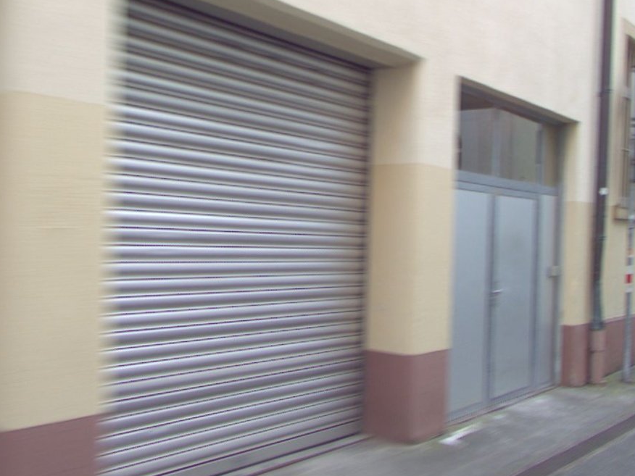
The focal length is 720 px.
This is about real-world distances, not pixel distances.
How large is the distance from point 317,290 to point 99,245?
1.98m

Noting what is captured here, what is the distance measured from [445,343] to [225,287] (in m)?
2.20

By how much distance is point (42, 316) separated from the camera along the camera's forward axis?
3029 mm

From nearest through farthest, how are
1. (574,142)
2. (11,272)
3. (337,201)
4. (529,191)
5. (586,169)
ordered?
1. (11,272)
2. (337,201)
3. (529,191)
4. (574,142)
5. (586,169)

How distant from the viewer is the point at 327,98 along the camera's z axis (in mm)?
5363

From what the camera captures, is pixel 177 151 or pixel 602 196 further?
pixel 602 196

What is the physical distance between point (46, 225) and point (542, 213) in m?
6.03

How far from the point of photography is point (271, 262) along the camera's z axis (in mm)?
4916

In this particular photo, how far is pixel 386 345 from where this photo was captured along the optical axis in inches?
227

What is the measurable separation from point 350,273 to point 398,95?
137 cm

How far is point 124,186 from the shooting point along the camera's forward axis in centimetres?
389

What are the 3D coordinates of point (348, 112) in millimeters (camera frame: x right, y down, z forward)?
(222, -943, 5737)

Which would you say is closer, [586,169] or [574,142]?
[574,142]

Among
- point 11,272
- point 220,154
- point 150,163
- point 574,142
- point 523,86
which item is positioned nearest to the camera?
point 11,272

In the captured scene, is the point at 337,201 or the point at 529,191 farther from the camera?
the point at 529,191

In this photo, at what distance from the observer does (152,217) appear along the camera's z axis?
4035 mm

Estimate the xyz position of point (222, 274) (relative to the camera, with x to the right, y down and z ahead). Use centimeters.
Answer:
(-61, 22, 450)

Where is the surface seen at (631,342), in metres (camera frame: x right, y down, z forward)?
(3.60, 1.18, 9.06)

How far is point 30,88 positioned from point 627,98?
27.6 ft

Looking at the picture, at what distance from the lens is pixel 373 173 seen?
5863 mm

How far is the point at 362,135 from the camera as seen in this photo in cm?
583

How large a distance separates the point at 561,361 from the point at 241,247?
5.05 m

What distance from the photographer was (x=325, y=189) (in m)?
5.40
